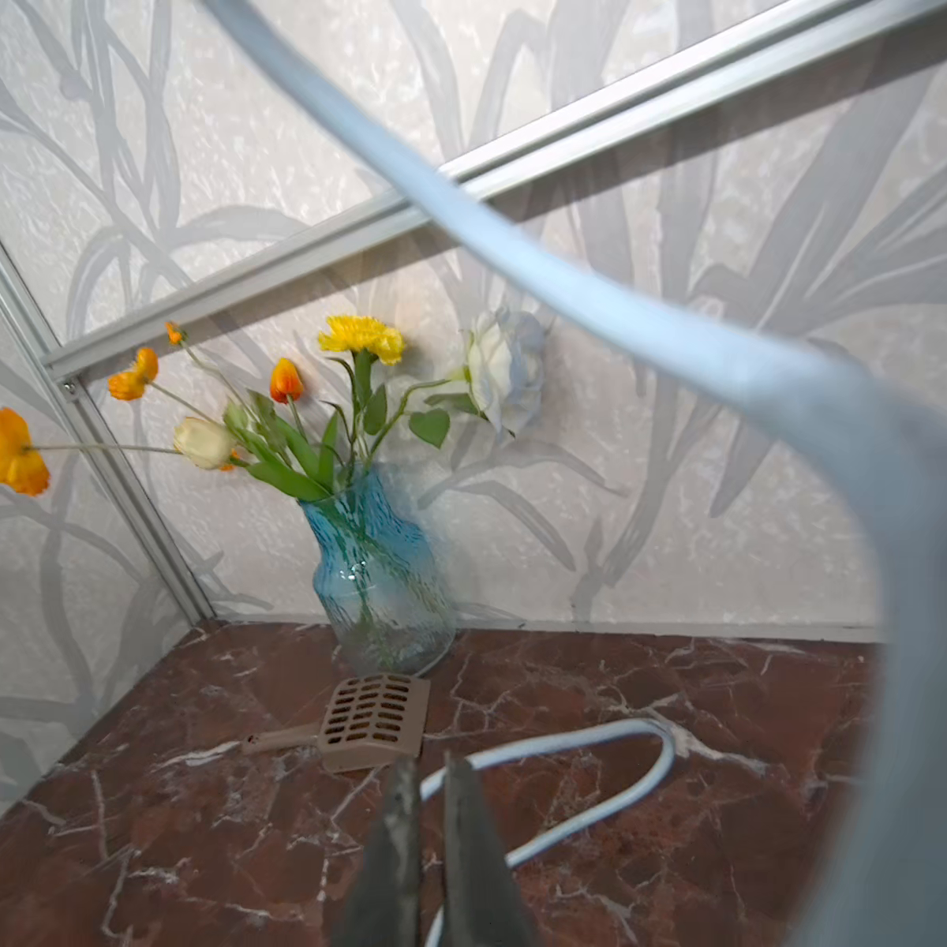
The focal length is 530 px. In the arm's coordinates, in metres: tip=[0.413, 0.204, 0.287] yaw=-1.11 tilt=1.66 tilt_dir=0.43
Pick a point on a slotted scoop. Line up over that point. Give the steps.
Slotted scoop: at (368, 731)
Spot straight below the gripper: below the image
Gap right in the image ≈ -0.148 m
Gap up in the image ≈ 0.290 m
Image right, in the arm's axes = (cos(yaw), sin(yaw)) = (cos(-1.11), sin(-1.11)) = (0.445, -0.896)
Image up, in the arm's axes = (-sin(yaw), cos(yaw)) = (0.896, 0.445)
Move = gap right × image right + gap up × image up = -0.148 × (0.445, -0.896) + 0.290 × (0.896, 0.445) = (0.194, 0.262) m
New position = tip + move = (0.413, 0.204) + (0.194, 0.262) = (0.607, 0.466) m
Length of the move = √(0.194² + 0.262²) = 0.326 m
Lined up before the move (within 0.02 m)? 0.326 ≥ 0.02, so no
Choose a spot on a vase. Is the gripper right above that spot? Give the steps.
Vase: at (379, 589)
Spot straight below the gripper: below the image
Gap right in the image ≈ -0.118 m
Gap up in the image ≈ 0.377 m
Image right, in the arm's axes = (cos(yaw), sin(yaw)) = (cos(-1.11), sin(-1.11)) = (0.445, -0.896)
Image up, in the arm's axes = (-sin(yaw), cos(yaw)) = (0.896, 0.445)
Move = gap right × image right + gap up × image up = -0.118 × (0.445, -0.896) + 0.377 × (0.896, 0.445) = (0.285, 0.273) m
New position = tip + move = (0.413, 0.204) + (0.285, 0.273) = (0.698, 0.477) m
Length of the move = √(0.285² + 0.273²) = 0.395 m
Lined up (within 0.02 m)? 0.395 ≥ 0.02, so no
